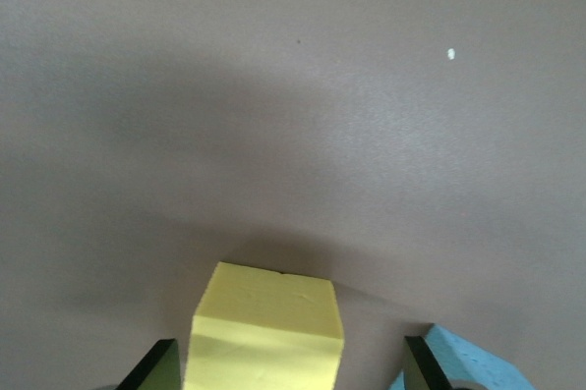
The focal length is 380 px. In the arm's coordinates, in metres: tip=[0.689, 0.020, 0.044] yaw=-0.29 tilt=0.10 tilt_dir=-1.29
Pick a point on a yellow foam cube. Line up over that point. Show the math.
Yellow foam cube: at (267, 336)
Where the gripper would land: (291, 344)
Offset right in the picture ≈ -0.009 m
Offset up in the picture ≈ 0.010 m
Picture right, in the arm's axes = (cos(yaw), sin(yaw)) = (cos(-0.29), sin(-0.29)) = (0.958, -0.286)
Picture up, in the arm's axes = (-sin(yaw), cos(yaw)) = (0.286, 0.958)
Move = offset right × picture right + offset up × picture up = -0.009 × (0.958, -0.286) + 0.010 × (0.286, 0.958) = (-0.006, 0.012) m
Target = tip + move = (0.689, 0.020) + (-0.006, 0.012) = (0.683, 0.032) m
Length of the move = √((-0.006)² + 0.012²) = 0.013 m
Lined up already (within 0.02 m)? 0.013 < 0.02, so yes
